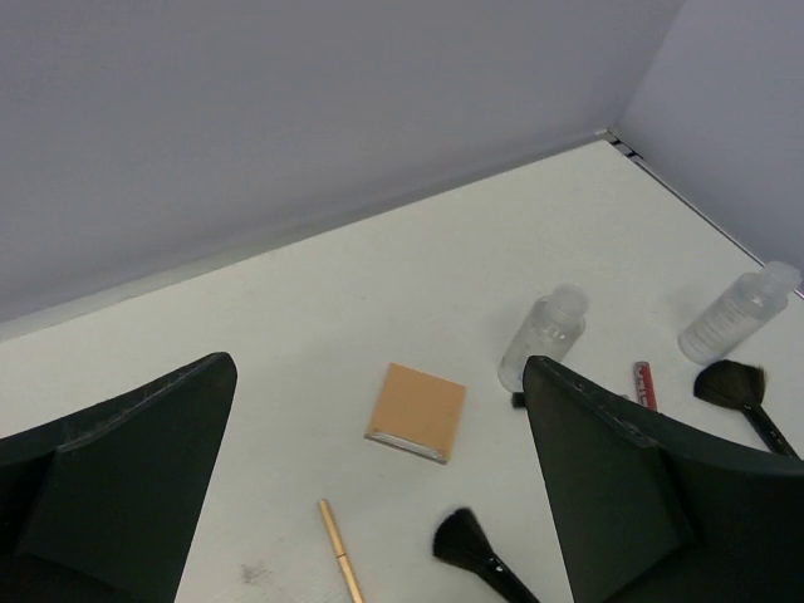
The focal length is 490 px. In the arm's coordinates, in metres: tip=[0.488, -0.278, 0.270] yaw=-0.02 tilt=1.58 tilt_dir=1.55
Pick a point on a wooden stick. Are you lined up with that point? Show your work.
Wooden stick: pixel (343, 564)
Going straight down, the gripper lands at: (340, 555)
Offset right in the image ≈ 0.002 m
Offset up in the image ≈ -0.006 m
Image right, in the arm's axes = (cos(yaw), sin(yaw)) = (cos(-0.02), sin(-0.02)) = (1.000, -0.020)
Image up, in the arm's axes = (-sin(yaw), cos(yaw)) = (0.020, 1.000)
Move = offset right * image right + offset up * image up = 0.002 * (1.000, -0.020) + (-0.006) * (0.020, 1.000) = (0.002, -0.006) m
Goal = tip + move = (0.488, -0.278) + (0.002, -0.006) = (0.490, -0.284) m
Distance to move = sqrt(0.002^2 + (-0.006)^2) = 0.006 m
Lined up (within 0.02 m)? 0.006 < 0.02, so yes
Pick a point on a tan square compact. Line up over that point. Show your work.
Tan square compact: pixel (416, 412)
Going straight down, the gripper lands at: (340, 555)
Offset right in the image ≈ 0.051 m
Offset up in the image ≈ 0.105 m
Image right, in the arm's axes = (cos(yaw), sin(yaw)) = (cos(-0.02), sin(-0.02)) = (1.000, -0.020)
Image up, in the arm's axes = (-sin(yaw), cos(yaw)) = (0.020, 1.000)
Move = offset right * image right + offset up * image up = 0.051 * (1.000, -0.020) + 0.105 * (0.020, 1.000) = (0.053, 0.104) m
Goal = tip + move = (0.488, -0.278) + (0.053, 0.104) = (0.541, -0.174) m
Distance to move = sqrt(0.053^2 + 0.104^2) = 0.117 m
Already lined up (within 0.02 m)? 0.117 >= 0.02, so no
